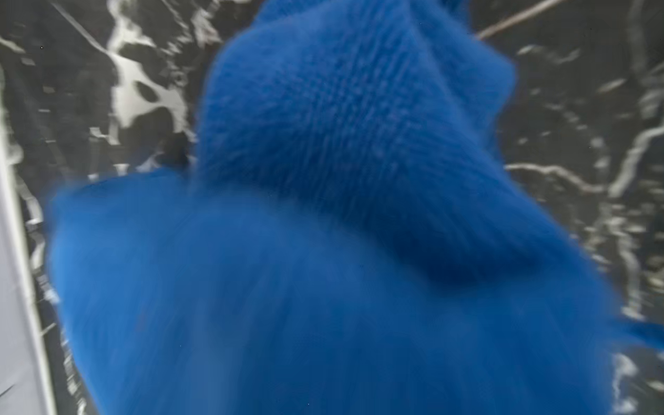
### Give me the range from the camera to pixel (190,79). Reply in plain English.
The image puts pixel (190,79) at a depth of 10.9 cm.

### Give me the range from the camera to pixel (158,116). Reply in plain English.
The image puts pixel (158,116) at a depth of 11.3 cm.

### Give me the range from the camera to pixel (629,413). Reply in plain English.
The image puts pixel (629,413) at a depth of 12.7 cm.

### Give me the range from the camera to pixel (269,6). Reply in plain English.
The image puts pixel (269,6) at a depth of 9.8 cm.

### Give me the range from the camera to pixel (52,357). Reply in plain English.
The image puts pixel (52,357) at a depth of 14.7 cm.

